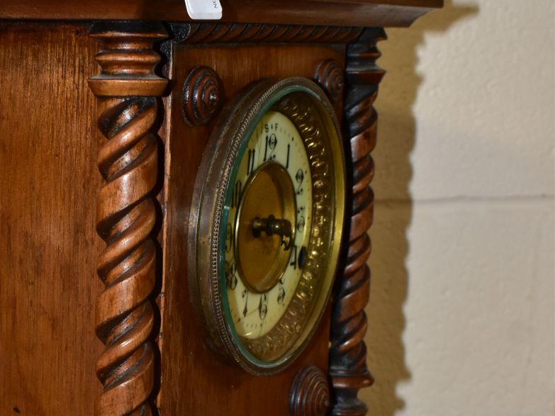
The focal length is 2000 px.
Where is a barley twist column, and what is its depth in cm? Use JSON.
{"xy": [128, 329], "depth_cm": 76.7}
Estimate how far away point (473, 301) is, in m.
1.218
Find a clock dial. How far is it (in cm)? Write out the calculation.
Pixel: (268, 223)
Edges: (250, 371), (283, 83)
Size in pixels = √((283 - 250)² + (371 - 83)²) = 290 px
Actual size ≈ 12.2 cm
Distance from the camera = focal length · actual size / size in pixels = 2000 · 12.2 / 290 = 84.1 cm
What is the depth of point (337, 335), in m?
0.943
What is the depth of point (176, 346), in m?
0.793
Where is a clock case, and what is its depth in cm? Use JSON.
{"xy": [111, 352], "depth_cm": 76.9}
